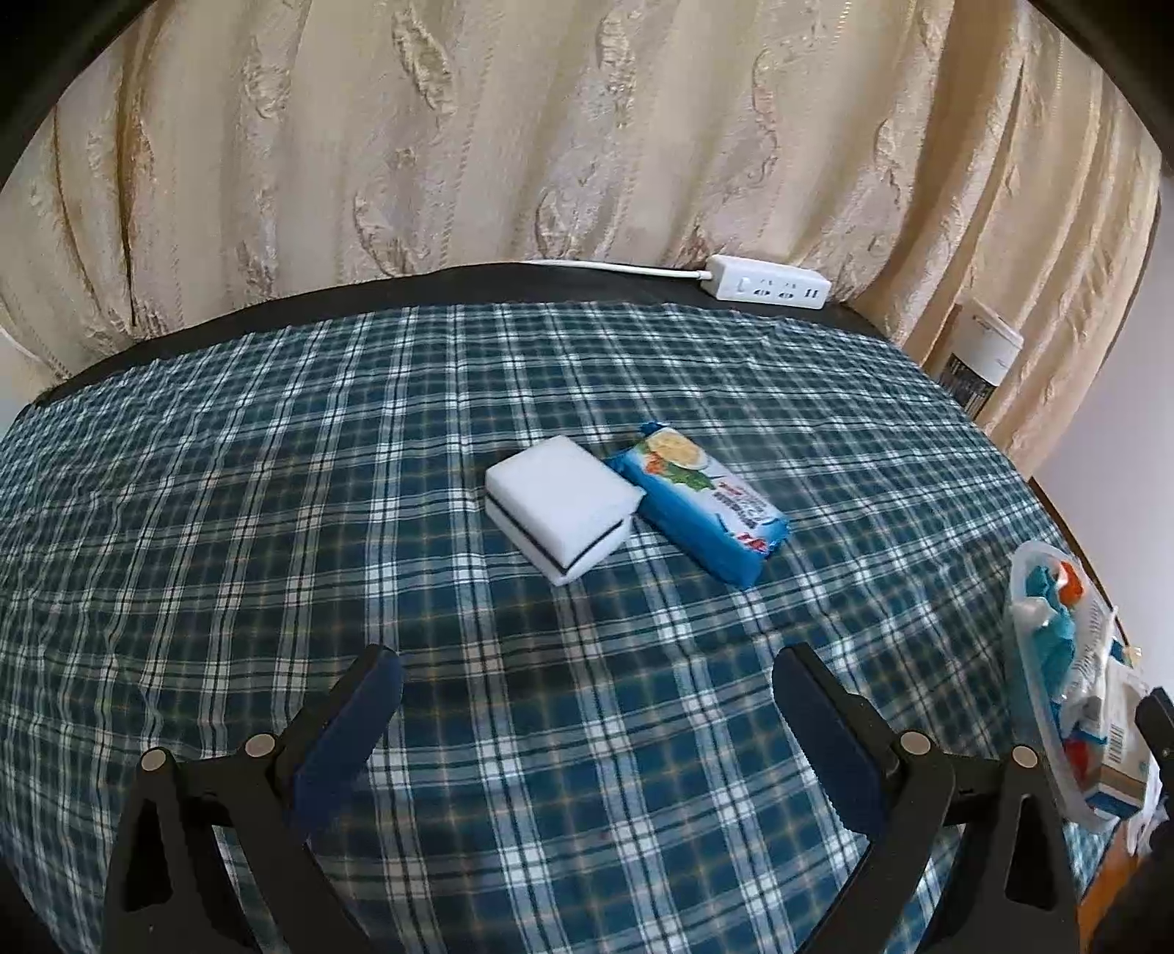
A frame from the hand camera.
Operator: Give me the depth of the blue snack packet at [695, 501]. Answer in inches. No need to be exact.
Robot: around 8 inches
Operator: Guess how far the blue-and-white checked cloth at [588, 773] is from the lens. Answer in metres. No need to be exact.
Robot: around 0.14 metres
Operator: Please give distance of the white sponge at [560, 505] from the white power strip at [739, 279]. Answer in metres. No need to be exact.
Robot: around 0.39 metres
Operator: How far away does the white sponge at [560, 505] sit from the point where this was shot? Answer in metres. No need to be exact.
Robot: around 0.18 metres
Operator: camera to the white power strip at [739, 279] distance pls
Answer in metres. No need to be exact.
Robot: around 0.42 metres
